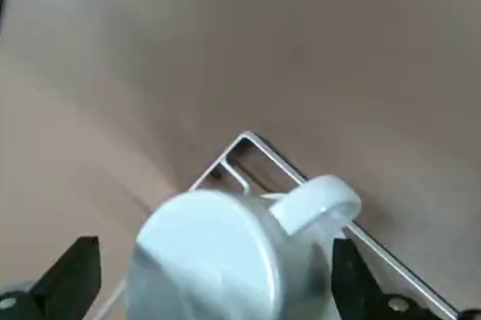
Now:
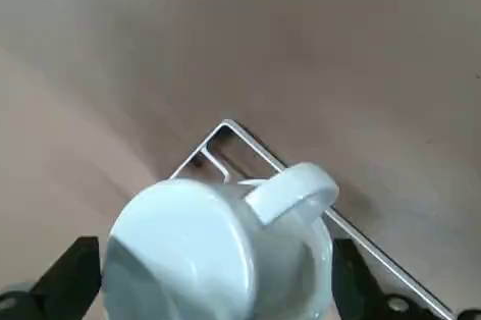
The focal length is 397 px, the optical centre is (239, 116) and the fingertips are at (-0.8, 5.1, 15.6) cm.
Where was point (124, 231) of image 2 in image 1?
[149, 240]
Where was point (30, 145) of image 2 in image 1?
[51, 158]
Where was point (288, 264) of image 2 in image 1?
[313, 274]
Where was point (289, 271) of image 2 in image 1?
[314, 281]
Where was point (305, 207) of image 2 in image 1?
[327, 219]
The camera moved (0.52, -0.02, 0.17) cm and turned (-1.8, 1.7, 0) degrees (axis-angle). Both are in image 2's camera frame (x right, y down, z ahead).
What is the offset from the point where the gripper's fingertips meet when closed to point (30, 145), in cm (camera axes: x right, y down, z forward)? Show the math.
Match in image 1: (51, 158)
Lens distortion: small
Corrected for the turn = (51, 158) rotated by (1.8, -1.7, 0) degrees = (37, 146)
Shift in x = 37 - 30 = 7 px, too small to triangulate
Depth ~ 29.9 cm
Right of the camera ~ -15.9 cm
Down from the camera ~ 2.2 cm
Offset = (right, down, depth) - fingertips = (-15.9, 2.2, 29.9) - (-0.8, 5.1, 15.6) = (-15.1, -2.9, 14.3) cm
Between the fingers? no
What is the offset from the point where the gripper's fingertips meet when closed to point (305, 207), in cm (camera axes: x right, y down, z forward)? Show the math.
Match in image 1: (327, 219)
Lens distortion: small
Corrected for the turn = (327, 219) rotated by (1.8, -1.7, 0) degrees = (314, 205)
Shift in x = 314 - 305 = 9 px, too small to triangulate
Depth ~ 15.7 cm
Right of the camera = (x - centre x) * depth / focal length = (305 - 239) * 15.7 / 397 = 2.6 cm
Down from the camera = (y - centre y) * depth / focal length = (207 - 116) * 15.7 / 397 = 3.6 cm
Offset = (right, down, depth) - fingertips = (2.6, 3.6, 15.7) - (-0.8, 5.1, 15.6) = (3.4, -1.5, 0.1) cm
Between the fingers? maybe
